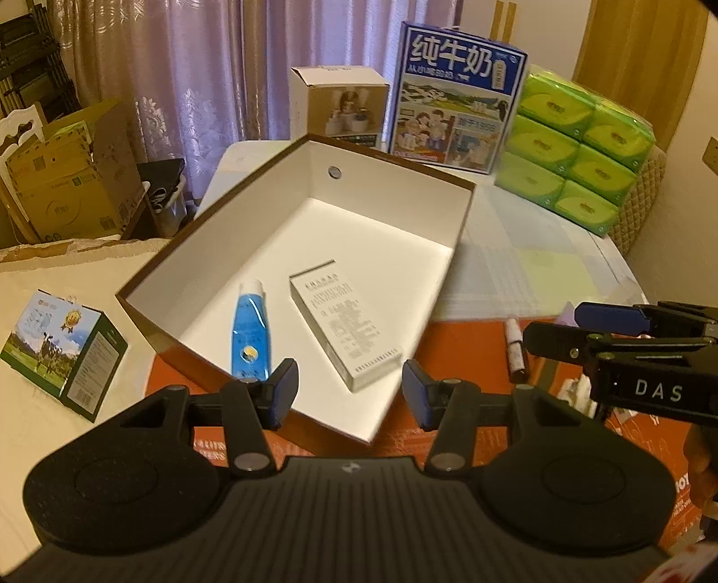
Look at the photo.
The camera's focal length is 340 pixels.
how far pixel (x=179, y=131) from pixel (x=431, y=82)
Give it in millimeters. 1357 mm
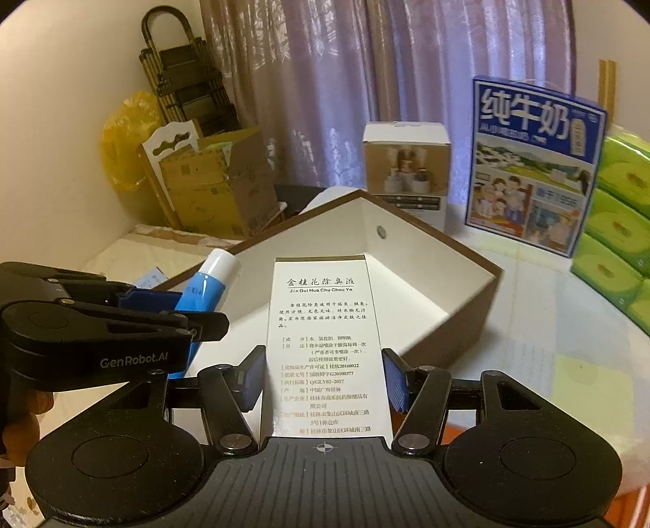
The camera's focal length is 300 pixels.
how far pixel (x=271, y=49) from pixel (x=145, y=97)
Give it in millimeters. 691 mm
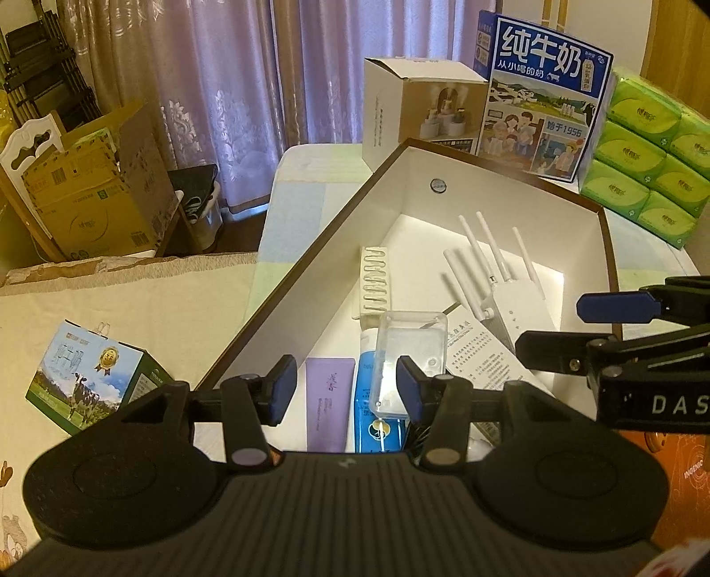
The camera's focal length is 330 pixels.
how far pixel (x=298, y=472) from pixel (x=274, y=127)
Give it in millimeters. 1499 mm
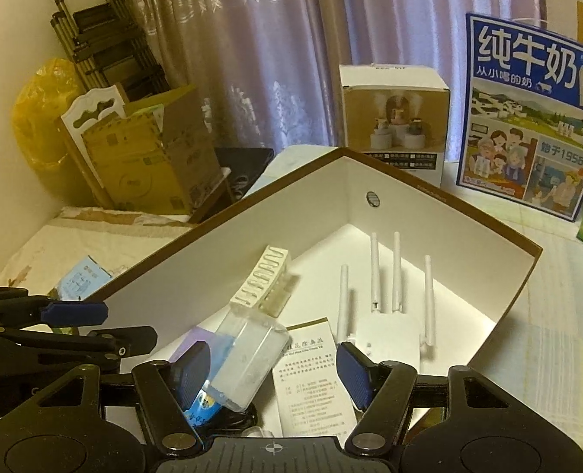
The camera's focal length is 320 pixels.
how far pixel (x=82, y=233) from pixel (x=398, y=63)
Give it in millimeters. 1429 mm
